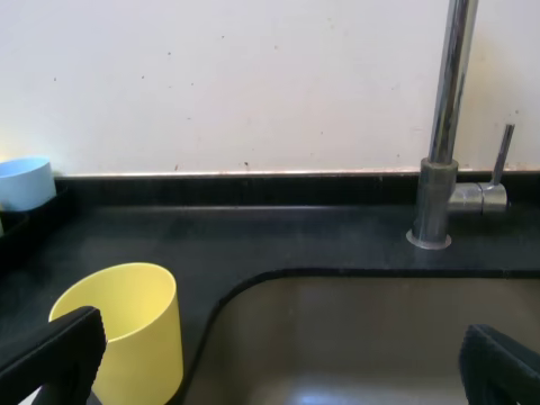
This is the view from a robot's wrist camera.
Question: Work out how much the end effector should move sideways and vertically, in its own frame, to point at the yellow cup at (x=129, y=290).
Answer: left: 4.5 inches, then down: 4.3 inches

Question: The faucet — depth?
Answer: around 15.7 inches

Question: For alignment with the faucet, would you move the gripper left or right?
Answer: right

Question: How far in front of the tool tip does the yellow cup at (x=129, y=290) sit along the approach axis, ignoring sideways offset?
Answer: around 5.5 inches

